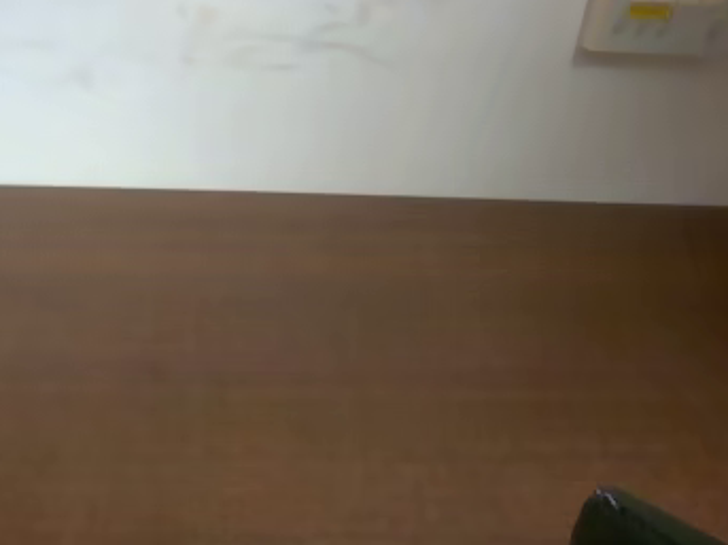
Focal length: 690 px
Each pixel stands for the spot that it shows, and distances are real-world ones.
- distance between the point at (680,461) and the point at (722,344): 5.9 inches
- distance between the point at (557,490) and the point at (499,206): 14.5 inches
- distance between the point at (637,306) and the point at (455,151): 8.6 inches
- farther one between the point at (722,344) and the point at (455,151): the point at (455,151)
